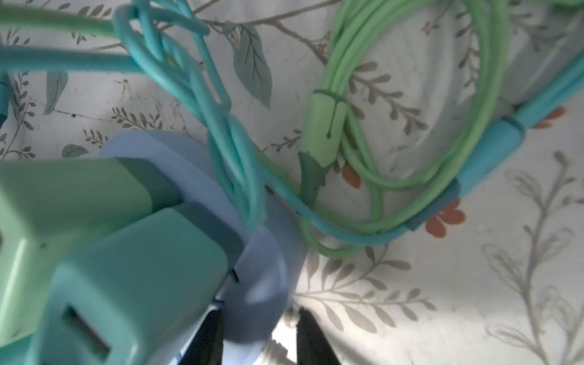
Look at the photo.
What is the distance between the camera and the spot at pixel [414, 92]?
[a] 9.8 cm
[b] 6.9 cm
Answer: [a] 9.8 cm
How far from the camera would you say the spot at pixel [477, 324] is?
[a] 17.4 cm
[b] 10.4 cm
[c] 29.4 cm
[d] 6.2 cm
Answer: [b] 10.4 cm
what depth is the spot at pixel [341, 301] at
[a] 6.5 cm
[b] 3.7 cm
[c] 2.1 cm
[d] 11.5 cm
Answer: [d] 11.5 cm
Could you tell me how far apart the spot at pixel [477, 324] and the spot at pixel [341, 301] really are?
[a] 6.8 cm
[b] 4.6 cm
Answer: [b] 4.6 cm
distance camera the spot at pixel [461, 79]
[a] 5.5 cm
[b] 9.4 cm
Answer: [b] 9.4 cm
